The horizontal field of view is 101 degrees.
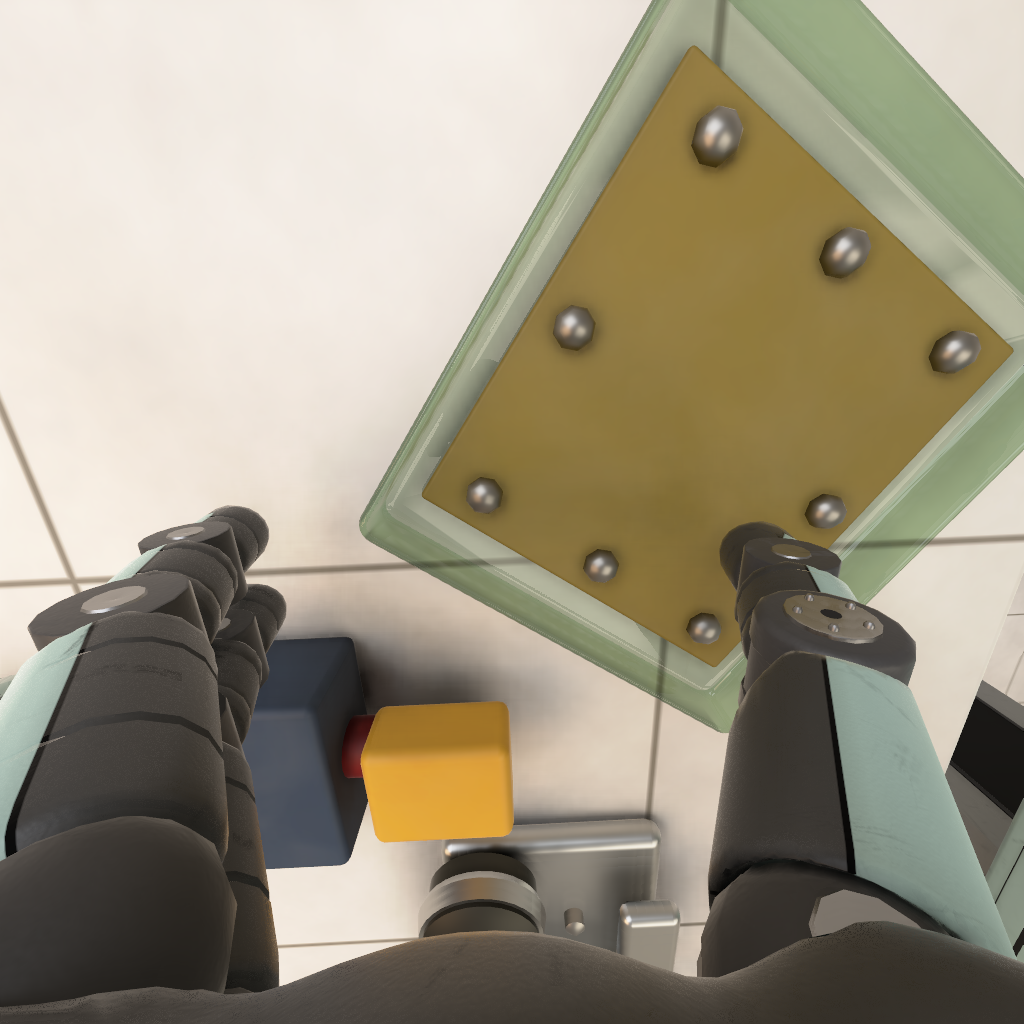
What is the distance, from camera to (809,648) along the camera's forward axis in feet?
0.258

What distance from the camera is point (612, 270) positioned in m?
0.153

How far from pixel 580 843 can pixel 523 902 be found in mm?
46

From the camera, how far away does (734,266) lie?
6.06 inches

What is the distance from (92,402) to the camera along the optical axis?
0.170 metres

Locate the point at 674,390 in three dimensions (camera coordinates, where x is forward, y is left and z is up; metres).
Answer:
(0.167, -0.065, 0.049)

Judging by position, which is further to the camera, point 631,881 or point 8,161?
point 631,881

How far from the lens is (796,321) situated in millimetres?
160

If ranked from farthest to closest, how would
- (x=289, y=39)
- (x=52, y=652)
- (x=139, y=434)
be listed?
(x=139, y=434)
(x=289, y=39)
(x=52, y=652)

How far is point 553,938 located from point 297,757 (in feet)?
0.567

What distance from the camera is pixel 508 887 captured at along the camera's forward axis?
0.690 feet

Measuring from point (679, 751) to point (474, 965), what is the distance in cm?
25.3

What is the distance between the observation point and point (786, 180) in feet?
0.478

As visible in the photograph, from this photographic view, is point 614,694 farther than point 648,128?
Yes

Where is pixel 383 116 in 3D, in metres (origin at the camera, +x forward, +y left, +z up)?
(0.143, 0.044, 0.135)

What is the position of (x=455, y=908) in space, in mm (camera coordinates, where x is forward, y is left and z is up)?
(204, 28, -193)

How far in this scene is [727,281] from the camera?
0.155 metres

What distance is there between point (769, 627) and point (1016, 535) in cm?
21.8

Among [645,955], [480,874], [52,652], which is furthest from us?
[645,955]

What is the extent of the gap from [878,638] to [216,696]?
0.119 metres

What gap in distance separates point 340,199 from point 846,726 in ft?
0.660

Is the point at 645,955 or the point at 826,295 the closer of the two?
the point at 826,295

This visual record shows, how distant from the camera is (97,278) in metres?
0.156
